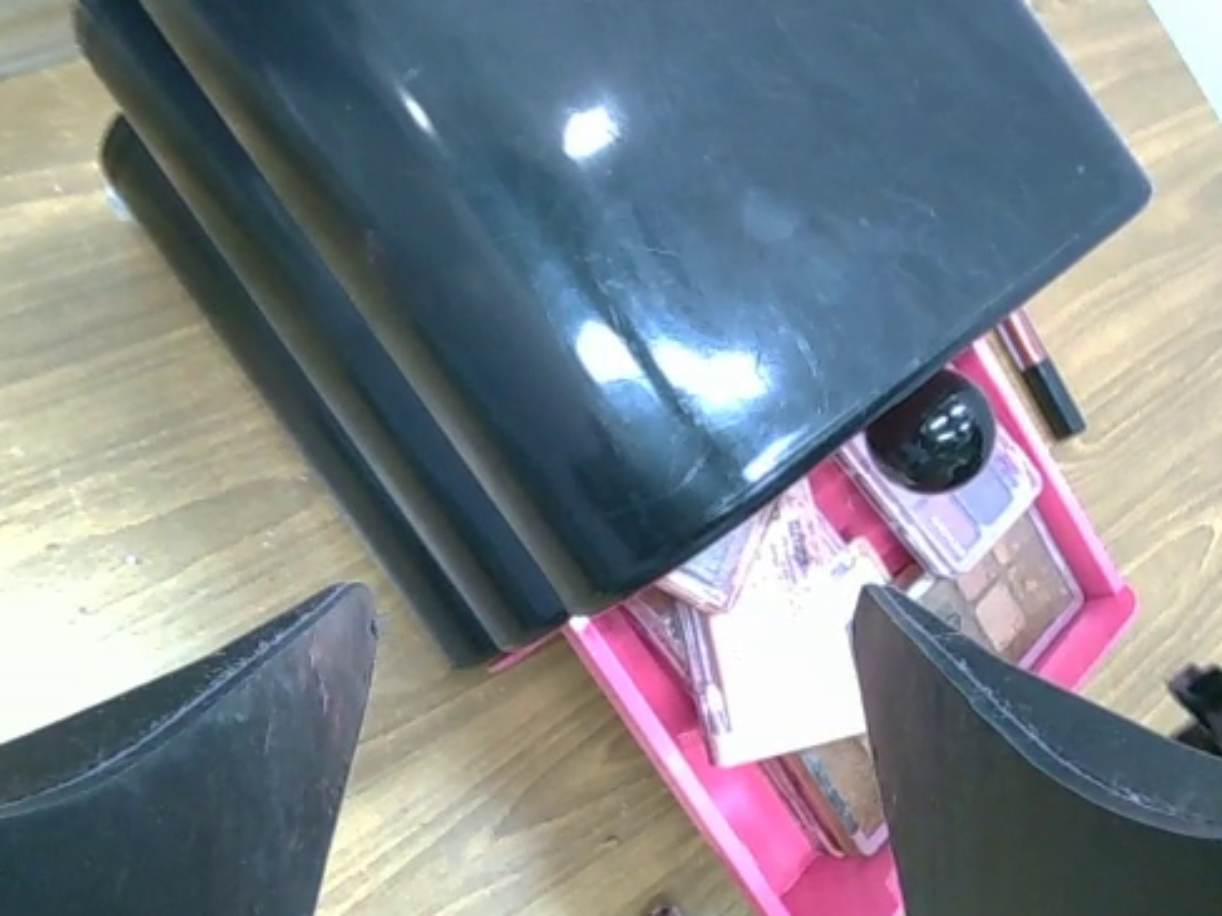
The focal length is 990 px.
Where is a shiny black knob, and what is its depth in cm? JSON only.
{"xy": [934, 435], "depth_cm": 22.6}
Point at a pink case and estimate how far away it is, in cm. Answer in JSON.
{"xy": [824, 907], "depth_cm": 27.0}
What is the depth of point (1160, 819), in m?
0.063
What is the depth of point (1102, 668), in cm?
43.9
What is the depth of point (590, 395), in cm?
18.0
